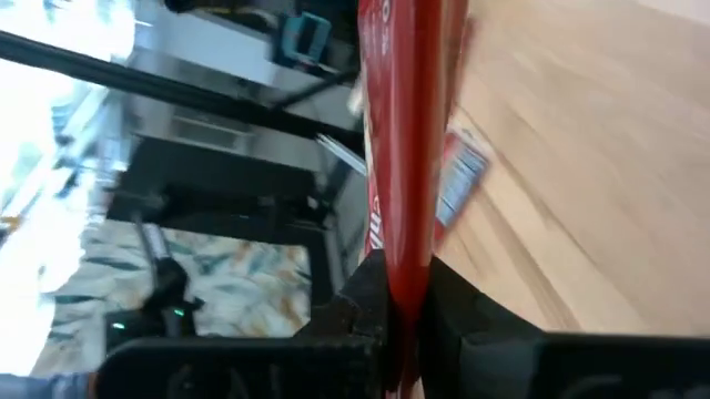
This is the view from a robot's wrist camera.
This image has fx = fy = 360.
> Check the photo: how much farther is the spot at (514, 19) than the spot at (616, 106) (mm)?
135mm
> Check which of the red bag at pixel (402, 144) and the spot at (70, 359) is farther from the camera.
the spot at (70, 359)
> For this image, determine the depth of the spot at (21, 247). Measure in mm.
2582mm
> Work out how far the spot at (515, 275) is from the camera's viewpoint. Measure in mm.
396mm
